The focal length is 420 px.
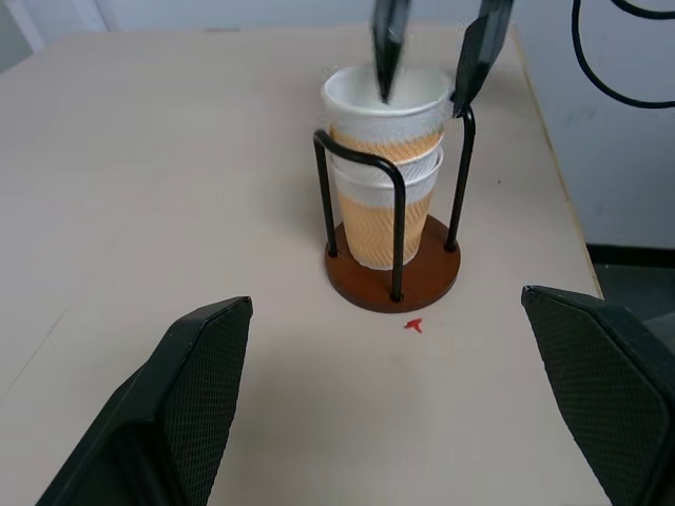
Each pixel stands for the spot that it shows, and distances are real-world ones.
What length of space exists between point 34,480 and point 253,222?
220mm

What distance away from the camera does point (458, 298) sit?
0.293 meters

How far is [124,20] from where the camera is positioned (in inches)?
31.60

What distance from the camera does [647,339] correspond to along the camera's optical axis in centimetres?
6.8

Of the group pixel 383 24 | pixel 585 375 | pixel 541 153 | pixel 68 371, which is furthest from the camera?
pixel 541 153

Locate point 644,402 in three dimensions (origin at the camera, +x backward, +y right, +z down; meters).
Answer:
(-0.062, 0.046, 0.022)

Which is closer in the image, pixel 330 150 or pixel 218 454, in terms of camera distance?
pixel 218 454

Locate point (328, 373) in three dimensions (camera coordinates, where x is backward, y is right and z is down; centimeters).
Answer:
(-26.0, -0.6, 7.5)

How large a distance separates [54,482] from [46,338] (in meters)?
0.294

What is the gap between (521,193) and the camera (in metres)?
0.358

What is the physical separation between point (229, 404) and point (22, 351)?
285 millimetres

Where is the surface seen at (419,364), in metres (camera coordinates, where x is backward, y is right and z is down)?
(-0.262, 0.051, 0.069)

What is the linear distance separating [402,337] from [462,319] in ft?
0.144

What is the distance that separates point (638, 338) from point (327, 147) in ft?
0.595

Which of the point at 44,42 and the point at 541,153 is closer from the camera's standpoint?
the point at 541,153

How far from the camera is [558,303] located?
8.7 centimetres

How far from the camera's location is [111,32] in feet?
2.466

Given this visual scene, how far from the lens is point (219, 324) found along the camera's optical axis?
83mm

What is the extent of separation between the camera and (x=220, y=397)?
8.0cm

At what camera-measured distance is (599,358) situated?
0.072 meters

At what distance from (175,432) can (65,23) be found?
1016mm

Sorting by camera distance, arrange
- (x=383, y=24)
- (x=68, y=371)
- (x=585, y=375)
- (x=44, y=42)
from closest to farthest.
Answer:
(x=585, y=375)
(x=383, y=24)
(x=68, y=371)
(x=44, y=42)
